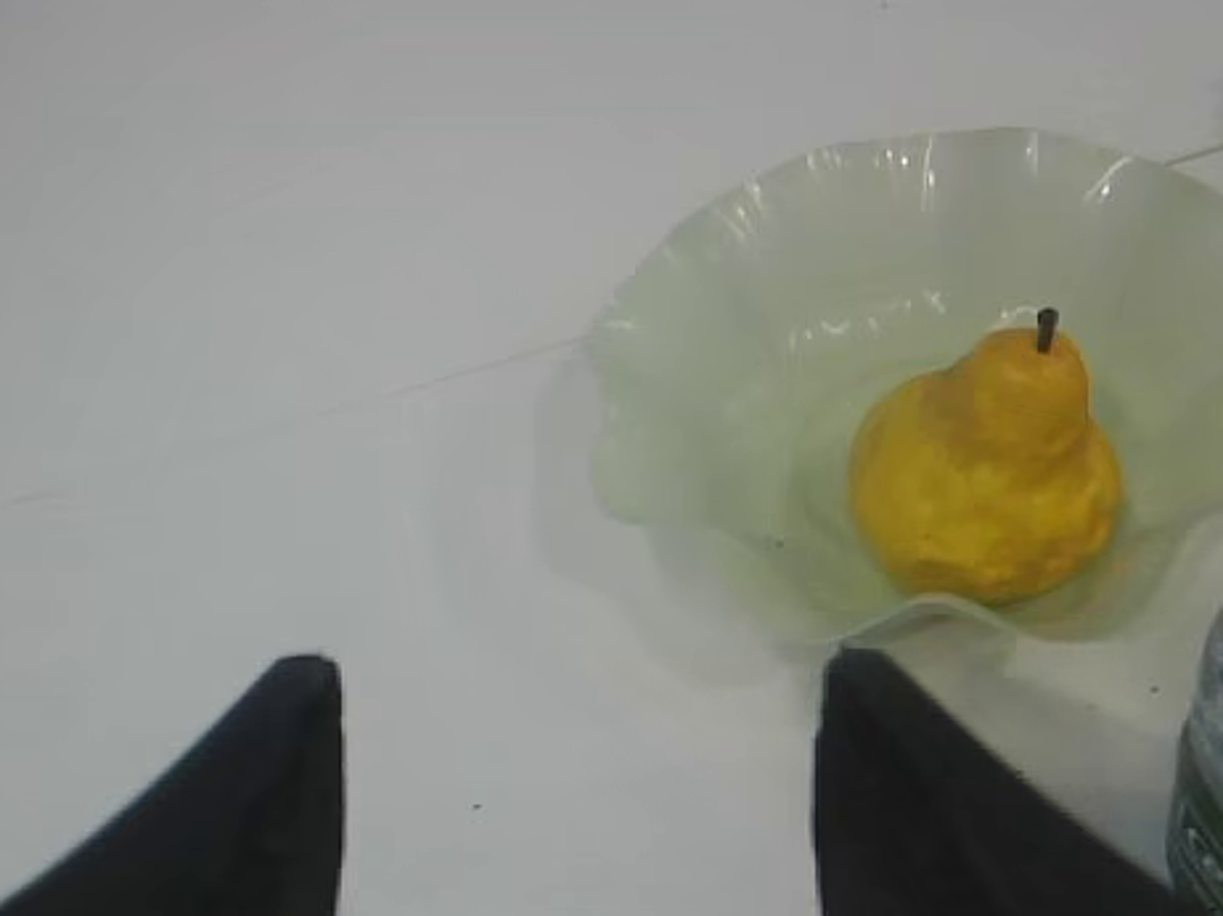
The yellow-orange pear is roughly 7.1 cm across.
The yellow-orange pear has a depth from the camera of 35.1 cm.
